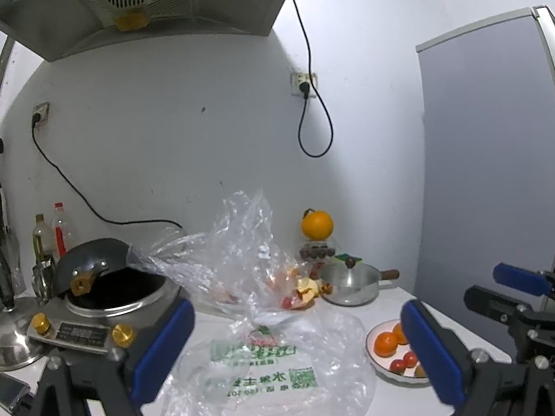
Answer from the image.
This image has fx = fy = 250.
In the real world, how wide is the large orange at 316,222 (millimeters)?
93 millimeters
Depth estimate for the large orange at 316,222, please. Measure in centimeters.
73.9 centimeters
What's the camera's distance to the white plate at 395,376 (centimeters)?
32.2 centimeters
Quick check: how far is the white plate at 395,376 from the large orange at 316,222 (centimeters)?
49.4 centimeters
